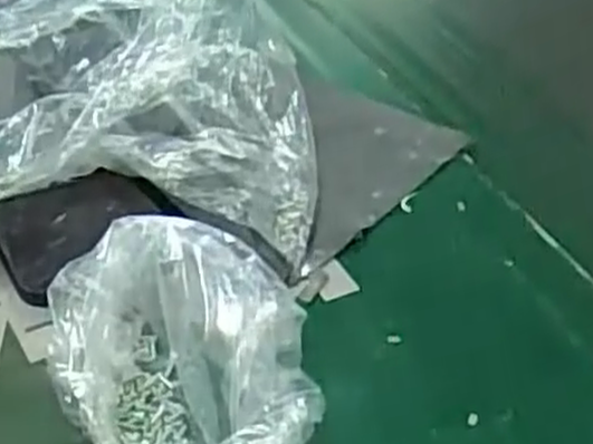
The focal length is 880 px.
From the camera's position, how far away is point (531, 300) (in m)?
0.510

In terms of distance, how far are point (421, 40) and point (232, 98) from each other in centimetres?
105.8

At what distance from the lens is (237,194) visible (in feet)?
1.617

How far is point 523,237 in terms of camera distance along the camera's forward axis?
54.8 centimetres

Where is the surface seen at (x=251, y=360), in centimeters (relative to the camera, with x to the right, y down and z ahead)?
(-2.1, 6.3, 40.6)

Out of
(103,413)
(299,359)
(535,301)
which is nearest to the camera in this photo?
(103,413)

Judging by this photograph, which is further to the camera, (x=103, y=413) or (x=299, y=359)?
(x=299, y=359)

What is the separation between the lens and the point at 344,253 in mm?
517

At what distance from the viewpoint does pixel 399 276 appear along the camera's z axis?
510 mm

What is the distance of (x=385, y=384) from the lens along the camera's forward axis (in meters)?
0.456

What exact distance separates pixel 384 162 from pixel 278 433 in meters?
0.239

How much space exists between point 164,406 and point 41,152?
138mm

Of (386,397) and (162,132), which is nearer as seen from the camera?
(386,397)

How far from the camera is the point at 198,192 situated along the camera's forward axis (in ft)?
1.625

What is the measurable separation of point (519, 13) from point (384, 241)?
3.672ft

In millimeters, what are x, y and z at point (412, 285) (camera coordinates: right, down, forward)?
(62, 34, 504)

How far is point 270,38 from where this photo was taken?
626mm

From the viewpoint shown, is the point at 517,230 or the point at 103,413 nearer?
the point at 103,413

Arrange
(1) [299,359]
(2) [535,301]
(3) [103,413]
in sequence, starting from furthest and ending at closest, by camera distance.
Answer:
(2) [535,301] > (1) [299,359] > (3) [103,413]

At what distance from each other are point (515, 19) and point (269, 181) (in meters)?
1.134

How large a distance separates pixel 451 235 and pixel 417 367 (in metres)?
0.104

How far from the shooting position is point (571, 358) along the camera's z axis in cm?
48.7

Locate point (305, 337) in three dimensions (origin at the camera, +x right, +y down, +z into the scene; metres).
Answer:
(0.004, 0.060, 0.465)
